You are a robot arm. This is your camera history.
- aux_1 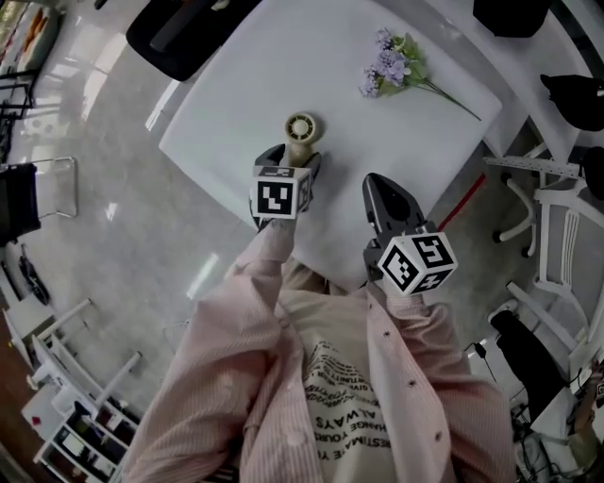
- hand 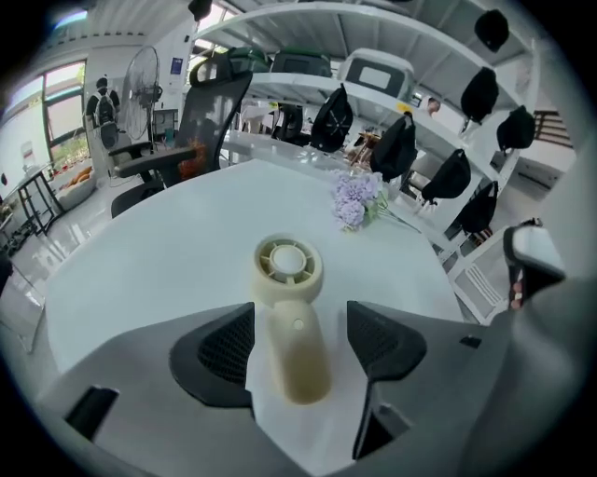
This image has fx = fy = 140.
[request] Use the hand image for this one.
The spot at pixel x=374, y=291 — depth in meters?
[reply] around 0.167m
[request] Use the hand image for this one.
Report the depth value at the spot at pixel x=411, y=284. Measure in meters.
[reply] around 0.191m
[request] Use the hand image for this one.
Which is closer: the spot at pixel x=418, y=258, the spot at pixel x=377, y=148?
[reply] the spot at pixel x=418, y=258
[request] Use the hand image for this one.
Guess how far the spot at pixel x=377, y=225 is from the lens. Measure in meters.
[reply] around 0.308m
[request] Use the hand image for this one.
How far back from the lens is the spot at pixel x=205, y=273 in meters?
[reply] around 0.135m
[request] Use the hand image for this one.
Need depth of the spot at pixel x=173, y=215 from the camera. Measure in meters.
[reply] around 0.178m
